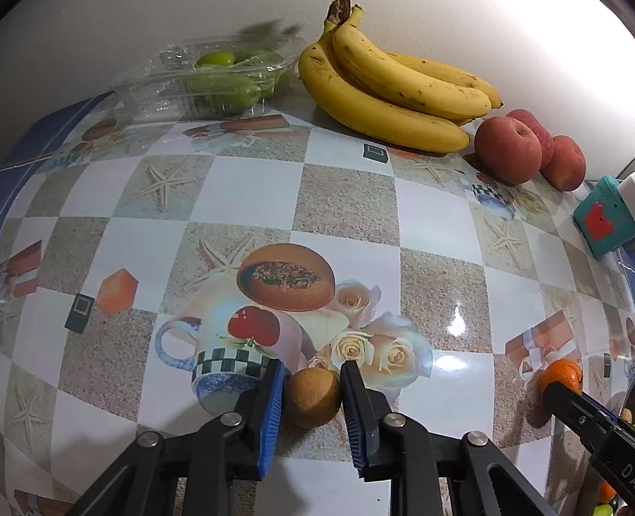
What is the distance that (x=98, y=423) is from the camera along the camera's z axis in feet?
0.309

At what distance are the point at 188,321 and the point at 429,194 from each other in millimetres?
188

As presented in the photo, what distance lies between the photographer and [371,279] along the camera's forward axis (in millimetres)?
155

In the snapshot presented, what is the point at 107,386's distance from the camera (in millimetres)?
106

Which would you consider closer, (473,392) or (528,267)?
(473,392)

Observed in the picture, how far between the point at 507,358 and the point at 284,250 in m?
0.159

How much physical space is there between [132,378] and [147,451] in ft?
0.272

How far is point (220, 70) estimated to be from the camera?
0.642 feet

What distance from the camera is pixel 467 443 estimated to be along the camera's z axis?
5.6 centimetres

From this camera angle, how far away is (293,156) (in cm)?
20.1

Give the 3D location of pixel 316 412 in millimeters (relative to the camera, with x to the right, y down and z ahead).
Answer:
(0, 61, 98)

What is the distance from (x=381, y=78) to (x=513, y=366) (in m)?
0.238

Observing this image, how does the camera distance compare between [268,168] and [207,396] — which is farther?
[268,168]

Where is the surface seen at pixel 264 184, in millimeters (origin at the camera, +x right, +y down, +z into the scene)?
(-35, -51, 183)

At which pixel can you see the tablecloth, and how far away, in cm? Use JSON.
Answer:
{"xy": [349, 203], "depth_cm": 18.1}

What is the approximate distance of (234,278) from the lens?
147 millimetres

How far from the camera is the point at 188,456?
0.055 m

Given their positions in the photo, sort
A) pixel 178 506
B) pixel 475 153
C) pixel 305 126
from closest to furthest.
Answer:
pixel 178 506
pixel 305 126
pixel 475 153
